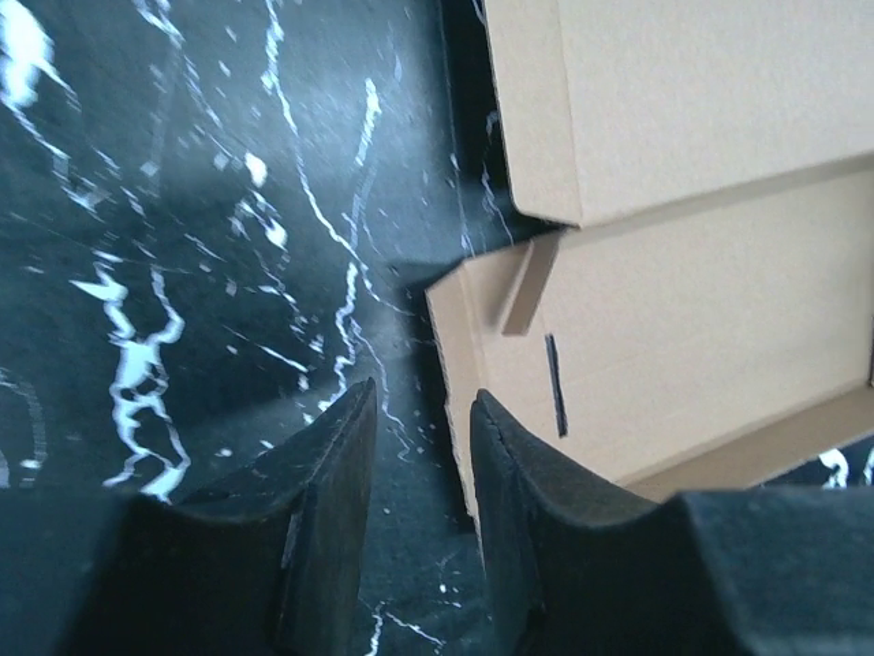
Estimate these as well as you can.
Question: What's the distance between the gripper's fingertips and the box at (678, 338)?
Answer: 6.1 in, roughly.

